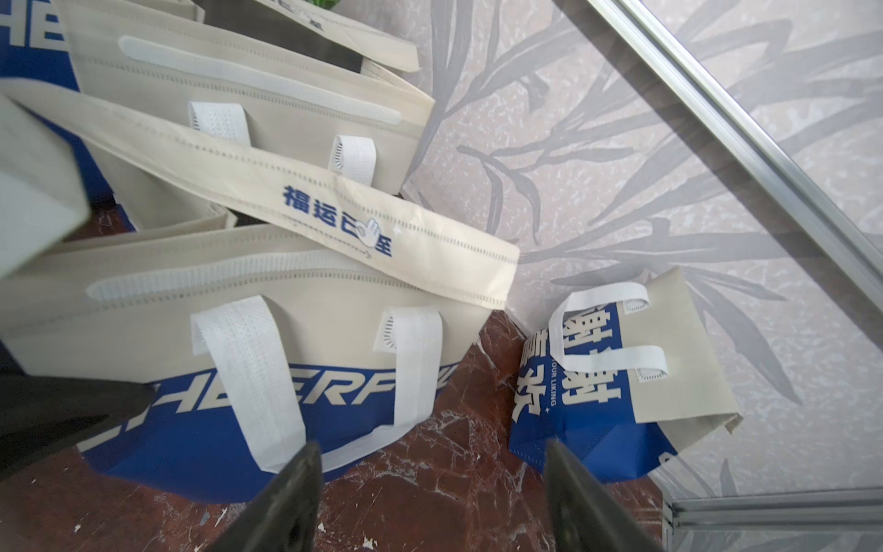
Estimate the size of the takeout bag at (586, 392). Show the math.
Actual size ≈ 24.7 cm
Edges: (511, 425), (709, 341)
Size in pixels = √((709 − 511)² + (425 − 341)²) = 215 px
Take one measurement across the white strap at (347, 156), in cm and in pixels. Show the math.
Actual size ≈ 3.5 cm
Edges: (331, 153), (375, 163)
Size in pixels = √((375 − 331)² + (163 − 153)²) = 45 px
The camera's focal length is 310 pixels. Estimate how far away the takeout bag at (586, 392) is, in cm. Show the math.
Depth = focal length × actual size ÷ size in pixels = 310 × 24.7 ÷ 215 = 35.6 cm
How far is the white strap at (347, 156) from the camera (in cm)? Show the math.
Depth = focal length × actual size ÷ size in pixels = 310 × 3.5 ÷ 45 = 24.1 cm
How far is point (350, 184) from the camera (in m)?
0.14
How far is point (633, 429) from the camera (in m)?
0.36
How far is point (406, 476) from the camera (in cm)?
35.7
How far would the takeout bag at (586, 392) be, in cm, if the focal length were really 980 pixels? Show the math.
Depth = focal length × actual size ÷ size in pixels = 980 × 24.7 ÷ 215 = 112.6 cm
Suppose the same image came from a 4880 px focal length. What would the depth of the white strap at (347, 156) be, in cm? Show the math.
Depth = focal length × actual size ÷ size in pixels = 4880 × 3.5 ÷ 45 = 379.6 cm
